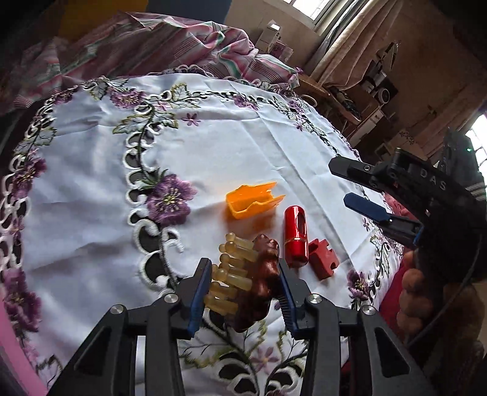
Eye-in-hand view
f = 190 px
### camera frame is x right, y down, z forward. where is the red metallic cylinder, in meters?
[0.056, 0.024, 0.188]

